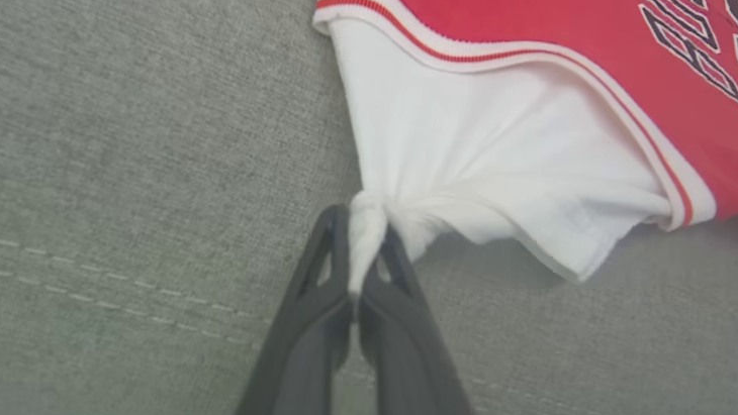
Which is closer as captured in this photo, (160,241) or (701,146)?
(160,241)

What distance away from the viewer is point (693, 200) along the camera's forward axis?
16.9 cm

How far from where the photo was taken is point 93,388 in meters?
0.120

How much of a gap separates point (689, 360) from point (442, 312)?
0.348 ft

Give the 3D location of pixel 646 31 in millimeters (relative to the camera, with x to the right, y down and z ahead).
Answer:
(123, -78, 211)

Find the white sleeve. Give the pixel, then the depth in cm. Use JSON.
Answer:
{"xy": [496, 149], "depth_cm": 15.0}

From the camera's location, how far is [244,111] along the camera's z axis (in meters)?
0.139

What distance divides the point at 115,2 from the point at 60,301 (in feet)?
0.266

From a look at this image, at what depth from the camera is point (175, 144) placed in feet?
0.429

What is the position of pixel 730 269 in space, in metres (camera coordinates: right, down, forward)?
(0.145, 0.025, 0.194)

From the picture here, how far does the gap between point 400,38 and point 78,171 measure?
99 millimetres

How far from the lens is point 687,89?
20.4 cm

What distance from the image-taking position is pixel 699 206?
17.1cm

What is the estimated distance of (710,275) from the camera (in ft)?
0.620

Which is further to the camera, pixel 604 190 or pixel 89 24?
pixel 604 190

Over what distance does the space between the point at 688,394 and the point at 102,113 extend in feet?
0.719

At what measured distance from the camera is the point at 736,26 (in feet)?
0.852

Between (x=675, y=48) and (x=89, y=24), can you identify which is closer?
(x=89, y=24)
